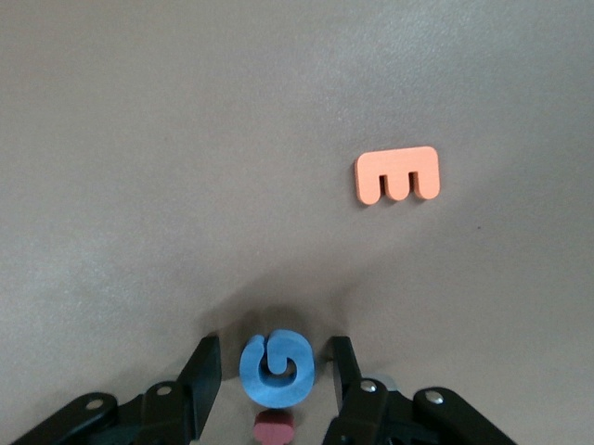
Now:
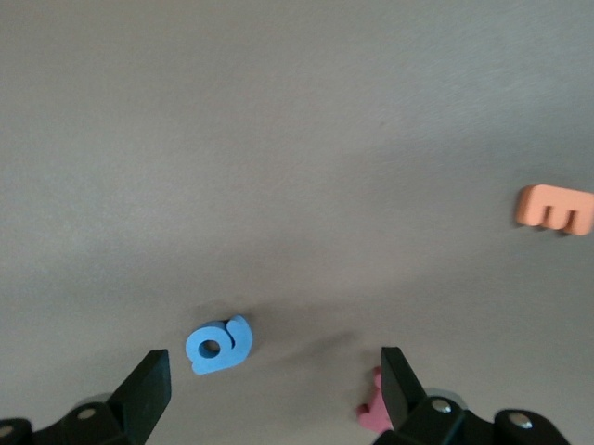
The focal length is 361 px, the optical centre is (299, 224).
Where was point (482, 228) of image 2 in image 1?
[321, 222]
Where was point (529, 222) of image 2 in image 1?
[368, 201]
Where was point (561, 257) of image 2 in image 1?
[424, 228]
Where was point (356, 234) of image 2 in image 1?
[181, 272]
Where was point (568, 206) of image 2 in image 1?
[403, 169]
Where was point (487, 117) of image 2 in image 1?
[283, 93]
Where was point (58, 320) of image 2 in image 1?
out of view
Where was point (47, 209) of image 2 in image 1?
out of view
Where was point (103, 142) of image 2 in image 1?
out of view
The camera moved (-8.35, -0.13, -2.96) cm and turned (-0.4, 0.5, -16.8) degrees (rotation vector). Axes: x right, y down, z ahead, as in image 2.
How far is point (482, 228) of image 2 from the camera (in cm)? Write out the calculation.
Same point in image 1: (321, 222)
Lens distortion: small
Corrected for the turn = (321, 222) rotated by (0.4, -0.5, 16.8) degrees = (318, 225)
Parallax in x = 318 - 482 = -164 px
Pixels from centre = 318 - 299 = 19 px
Depth = (focal length × move right - pixels from centre × move ahead) / parallax = (361 × (-8.35) - 19 × (-2.96)) / (-164) = (-3014.35 - (-56.24)) / (-164) = -2958.11 / (-164) = 18.0 cm
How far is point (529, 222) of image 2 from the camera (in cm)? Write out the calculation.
Same point in image 1: (368, 201)
Lens distortion: small
Corrected for the turn = (368, 201) rotated by (0.4, -0.5, 16.8) degrees = (369, 219)
Parallax in x = 369 - 529 = -160 px
Pixels from centre = 369 - 299 = 70 px
Depth = (focal length × move right - pixels from centre × move ahead) / parallax = (361 × (-8.35) - 70 × (-2.96)) / (-160) = (-3014.35 - (-207.2)) / (-160) = -2807.15 / (-160) = 17.5 cm
